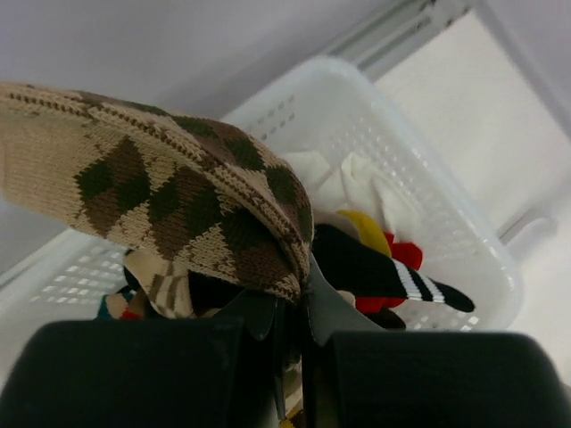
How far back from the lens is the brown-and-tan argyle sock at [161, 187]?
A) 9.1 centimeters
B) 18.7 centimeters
A
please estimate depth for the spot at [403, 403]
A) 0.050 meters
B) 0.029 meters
B
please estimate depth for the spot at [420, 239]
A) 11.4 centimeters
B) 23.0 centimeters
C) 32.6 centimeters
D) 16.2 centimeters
C
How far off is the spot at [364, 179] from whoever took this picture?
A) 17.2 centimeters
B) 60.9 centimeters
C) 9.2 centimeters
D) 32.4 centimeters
D
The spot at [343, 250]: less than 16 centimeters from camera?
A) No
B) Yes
A
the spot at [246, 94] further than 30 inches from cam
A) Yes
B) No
B
